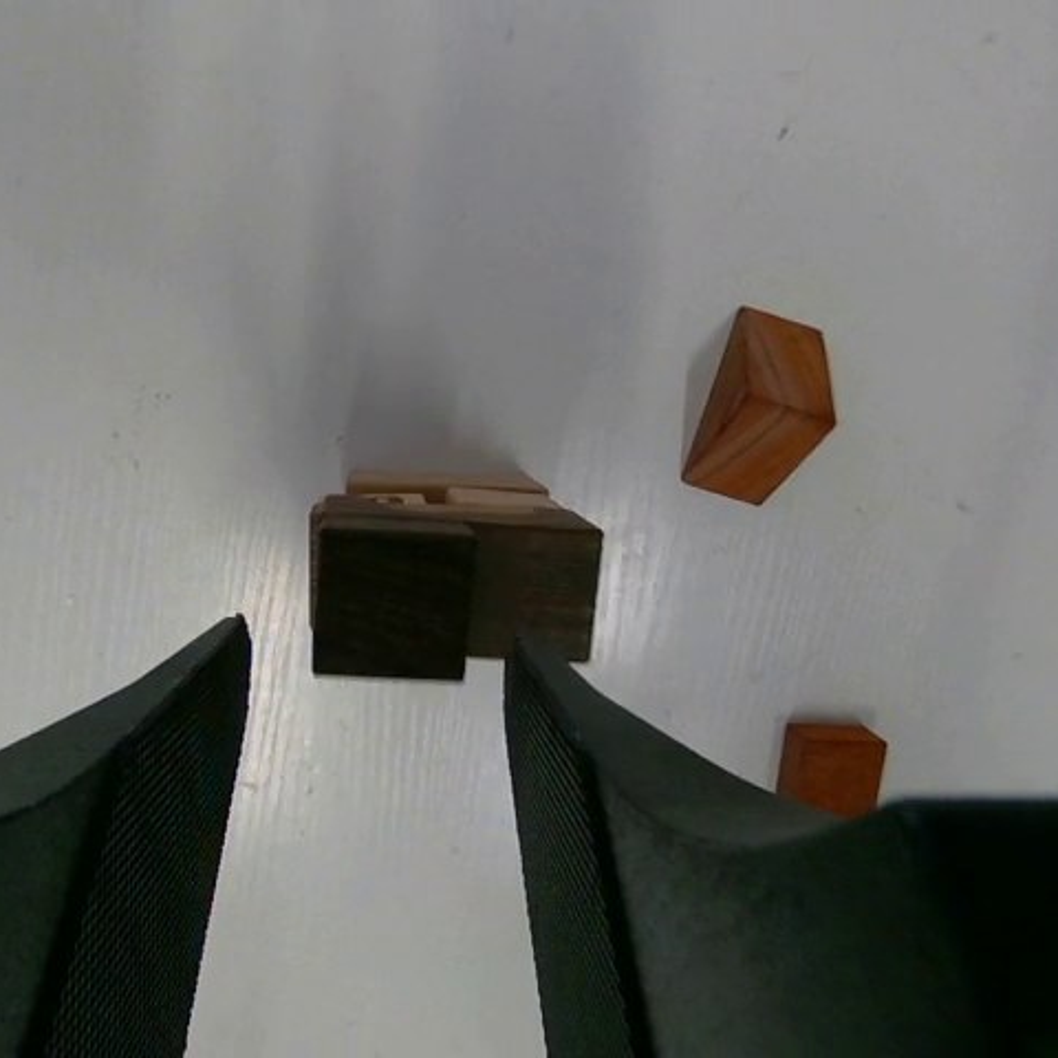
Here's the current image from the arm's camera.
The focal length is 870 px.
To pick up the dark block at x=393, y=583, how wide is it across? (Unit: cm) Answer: 3.0 cm
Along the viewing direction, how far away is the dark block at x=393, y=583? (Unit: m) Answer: 0.165 m
